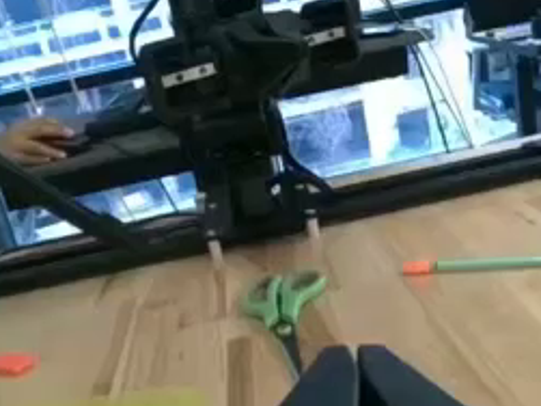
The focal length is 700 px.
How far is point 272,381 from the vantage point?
18.93 inches

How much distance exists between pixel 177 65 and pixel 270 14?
92 mm

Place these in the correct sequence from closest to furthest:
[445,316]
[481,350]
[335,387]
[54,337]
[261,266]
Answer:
1. [335,387]
2. [481,350]
3. [445,316]
4. [54,337]
5. [261,266]

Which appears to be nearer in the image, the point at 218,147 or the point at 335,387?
the point at 335,387

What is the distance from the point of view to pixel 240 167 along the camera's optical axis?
747 millimetres

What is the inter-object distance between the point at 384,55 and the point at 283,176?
196mm

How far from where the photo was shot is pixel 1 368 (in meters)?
0.588

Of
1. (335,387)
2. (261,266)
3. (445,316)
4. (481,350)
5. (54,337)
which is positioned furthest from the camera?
(261,266)

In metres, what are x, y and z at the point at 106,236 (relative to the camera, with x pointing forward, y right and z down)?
(0.786, -0.181, 0.038)

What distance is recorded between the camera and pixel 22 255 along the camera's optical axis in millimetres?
842

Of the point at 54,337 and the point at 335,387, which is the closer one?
the point at 335,387

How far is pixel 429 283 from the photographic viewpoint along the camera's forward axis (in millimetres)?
583

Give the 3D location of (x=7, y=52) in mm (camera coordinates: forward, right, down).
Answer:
(2680, -972, -551)

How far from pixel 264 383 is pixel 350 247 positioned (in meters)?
0.255

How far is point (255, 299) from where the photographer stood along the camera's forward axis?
623 mm

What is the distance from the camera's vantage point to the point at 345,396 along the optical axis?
83 millimetres

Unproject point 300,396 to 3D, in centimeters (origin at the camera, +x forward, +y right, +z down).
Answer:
(8.4, 0.4, 2.4)

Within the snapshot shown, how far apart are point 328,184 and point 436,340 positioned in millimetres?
374

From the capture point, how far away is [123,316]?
652mm

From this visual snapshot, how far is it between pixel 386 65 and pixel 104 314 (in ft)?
1.141

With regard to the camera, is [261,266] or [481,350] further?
[261,266]

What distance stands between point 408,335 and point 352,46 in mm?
233

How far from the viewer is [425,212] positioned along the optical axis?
0.766 meters
